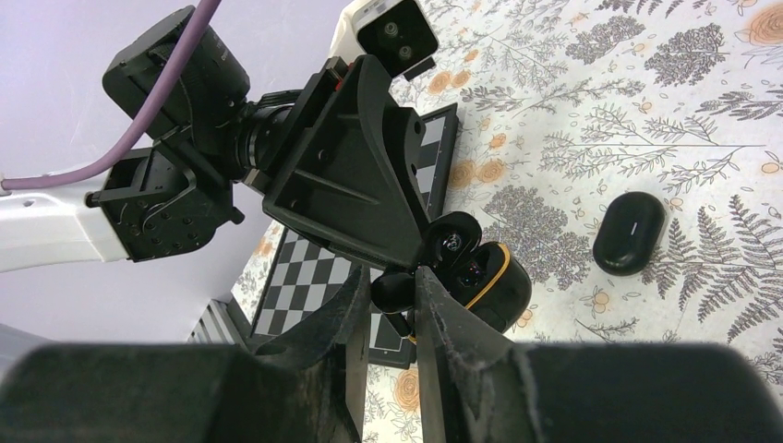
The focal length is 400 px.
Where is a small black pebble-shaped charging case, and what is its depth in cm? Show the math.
Location: (632, 225)
Endpoints: (613, 274), (643, 193)
Apparent span = √((643 - 613)² + (274 - 193)²) = 86 px
Physical span ≈ 6.5 cm
Distance from the camera = focal length × physical span / apparent span = 400 × 6.5 / 86 = 30.2 cm
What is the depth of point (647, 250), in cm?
28.3
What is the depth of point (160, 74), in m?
0.221
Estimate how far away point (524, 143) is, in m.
0.419
